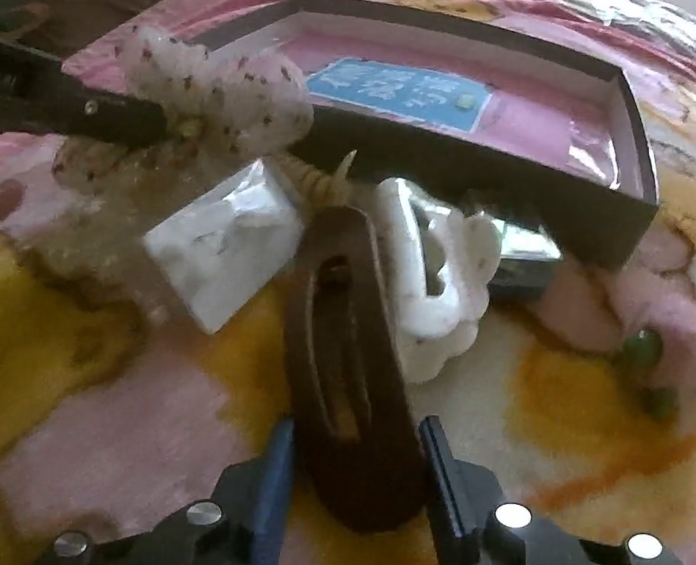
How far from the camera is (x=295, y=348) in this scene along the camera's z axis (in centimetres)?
12.8

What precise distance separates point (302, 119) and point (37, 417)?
148 millimetres

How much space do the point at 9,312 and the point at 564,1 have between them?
1013mm

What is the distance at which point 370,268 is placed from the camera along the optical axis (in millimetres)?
130

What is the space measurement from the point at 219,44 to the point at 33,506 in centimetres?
32.4

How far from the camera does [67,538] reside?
0.062m

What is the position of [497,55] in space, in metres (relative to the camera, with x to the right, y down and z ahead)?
(0.124, -0.195, 0.333)

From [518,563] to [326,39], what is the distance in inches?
16.07

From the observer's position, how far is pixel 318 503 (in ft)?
0.351

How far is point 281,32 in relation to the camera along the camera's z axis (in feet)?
1.183

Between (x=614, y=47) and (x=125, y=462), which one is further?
(x=614, y=47)

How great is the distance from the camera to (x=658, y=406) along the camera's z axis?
133mm

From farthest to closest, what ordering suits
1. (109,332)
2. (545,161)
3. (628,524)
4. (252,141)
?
(545,161) → (252,141) → (109,332) → (628,524)

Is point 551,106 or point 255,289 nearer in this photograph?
point 255,289

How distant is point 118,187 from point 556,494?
191 millimetres

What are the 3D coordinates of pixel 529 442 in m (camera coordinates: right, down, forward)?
(0.056, 0.048, 0.124)

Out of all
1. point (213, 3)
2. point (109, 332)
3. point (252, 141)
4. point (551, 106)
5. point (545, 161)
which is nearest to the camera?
point (109, 332)

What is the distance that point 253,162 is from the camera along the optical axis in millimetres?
173

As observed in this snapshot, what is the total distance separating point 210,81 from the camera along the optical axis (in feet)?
0.531

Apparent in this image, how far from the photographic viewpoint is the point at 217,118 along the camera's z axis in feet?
0.554

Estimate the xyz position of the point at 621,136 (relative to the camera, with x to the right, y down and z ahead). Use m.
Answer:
(0.178, -0.100, 0.247)

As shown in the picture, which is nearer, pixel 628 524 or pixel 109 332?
pixel 628 524
